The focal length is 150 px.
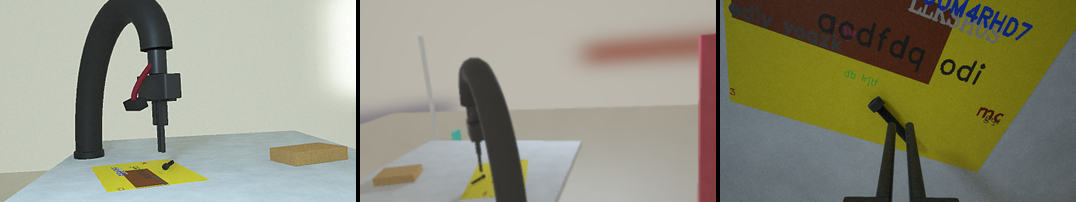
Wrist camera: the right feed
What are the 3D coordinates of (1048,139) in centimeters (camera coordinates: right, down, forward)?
(17.4, 4.4, 16.8)

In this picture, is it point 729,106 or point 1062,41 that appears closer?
point 1062,41

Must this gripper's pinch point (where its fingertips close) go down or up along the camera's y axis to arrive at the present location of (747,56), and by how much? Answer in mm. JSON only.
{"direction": "up", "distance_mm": 64}

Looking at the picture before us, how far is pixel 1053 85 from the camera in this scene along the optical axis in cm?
14.6

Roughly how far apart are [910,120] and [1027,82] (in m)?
0.122

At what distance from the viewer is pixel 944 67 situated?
0.141 metres

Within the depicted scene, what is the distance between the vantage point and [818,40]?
134mm

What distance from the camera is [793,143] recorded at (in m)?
0.174

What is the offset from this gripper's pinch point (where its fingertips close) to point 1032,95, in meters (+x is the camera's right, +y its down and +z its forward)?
(0.137, -0.027, 0.030)

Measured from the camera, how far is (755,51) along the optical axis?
13.8 centimetres

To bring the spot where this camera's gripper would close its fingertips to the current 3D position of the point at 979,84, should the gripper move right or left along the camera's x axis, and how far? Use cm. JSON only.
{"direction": "right", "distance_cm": 8.0}

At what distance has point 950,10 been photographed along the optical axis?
124mm

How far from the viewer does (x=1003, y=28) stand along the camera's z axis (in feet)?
0.422

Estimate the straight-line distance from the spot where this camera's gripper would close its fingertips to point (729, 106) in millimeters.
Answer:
190

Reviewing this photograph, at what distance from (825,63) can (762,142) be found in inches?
5.11

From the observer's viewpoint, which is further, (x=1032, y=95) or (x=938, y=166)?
(x=938, y=166)

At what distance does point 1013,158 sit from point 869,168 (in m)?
0.178

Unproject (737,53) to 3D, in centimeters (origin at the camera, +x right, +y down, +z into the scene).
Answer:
(-15.3, -4.5, 13.9)

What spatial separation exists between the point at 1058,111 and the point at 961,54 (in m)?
0.126

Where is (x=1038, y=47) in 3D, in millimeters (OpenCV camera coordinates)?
(129, -49, 133)

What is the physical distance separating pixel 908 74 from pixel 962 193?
17.9 cm

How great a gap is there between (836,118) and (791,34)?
8.9 centimetres

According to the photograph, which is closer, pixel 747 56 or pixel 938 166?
pixel 747 56

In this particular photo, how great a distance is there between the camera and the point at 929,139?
0.169 metres

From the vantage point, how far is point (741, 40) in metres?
0.135
